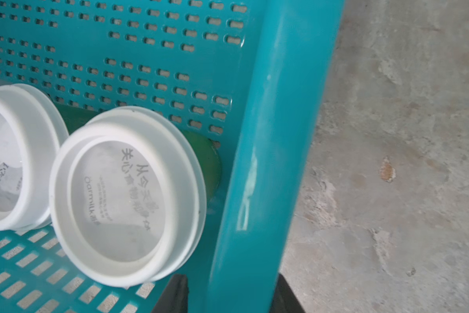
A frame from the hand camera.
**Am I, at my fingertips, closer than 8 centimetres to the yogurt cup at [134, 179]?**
yes

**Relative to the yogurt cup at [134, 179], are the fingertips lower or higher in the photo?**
lower

